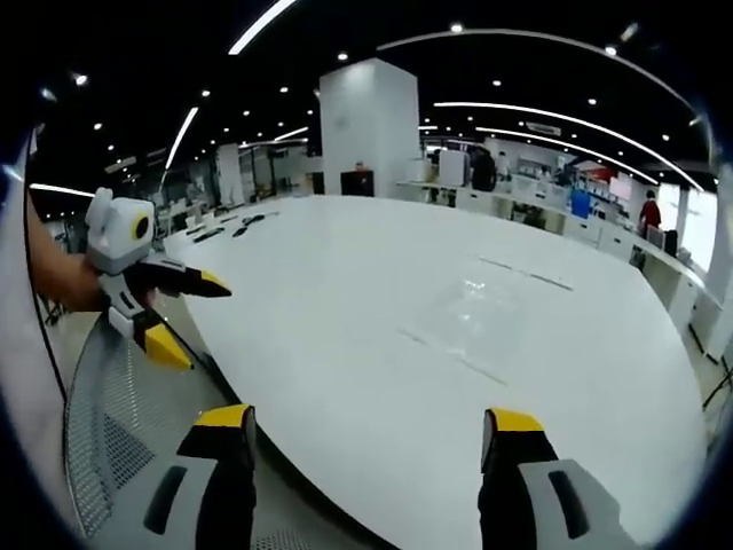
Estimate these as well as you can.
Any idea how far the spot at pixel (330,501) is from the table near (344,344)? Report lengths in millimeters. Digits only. 202
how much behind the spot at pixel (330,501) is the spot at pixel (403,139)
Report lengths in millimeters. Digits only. 2696
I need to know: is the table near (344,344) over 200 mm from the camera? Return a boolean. True
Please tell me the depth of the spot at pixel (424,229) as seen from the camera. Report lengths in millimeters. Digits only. 779
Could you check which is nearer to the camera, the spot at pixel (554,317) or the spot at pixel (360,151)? spot at pixel (554,317)
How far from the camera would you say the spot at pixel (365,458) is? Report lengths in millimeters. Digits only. 180
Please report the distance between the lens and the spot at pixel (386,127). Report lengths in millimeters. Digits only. 2603
